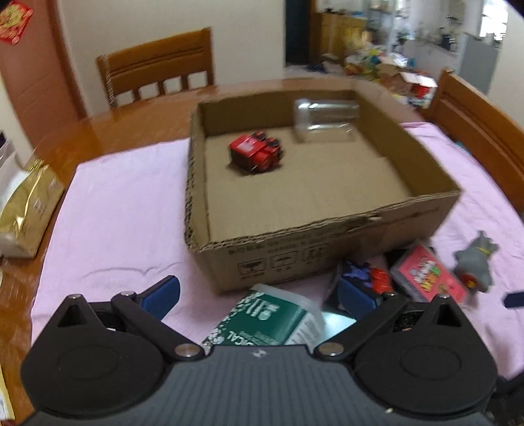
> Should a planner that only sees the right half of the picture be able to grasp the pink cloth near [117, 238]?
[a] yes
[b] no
[b]
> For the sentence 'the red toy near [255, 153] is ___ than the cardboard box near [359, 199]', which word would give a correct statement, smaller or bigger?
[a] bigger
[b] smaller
[b]
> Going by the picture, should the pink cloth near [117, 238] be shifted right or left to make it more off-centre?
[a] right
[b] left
[b]
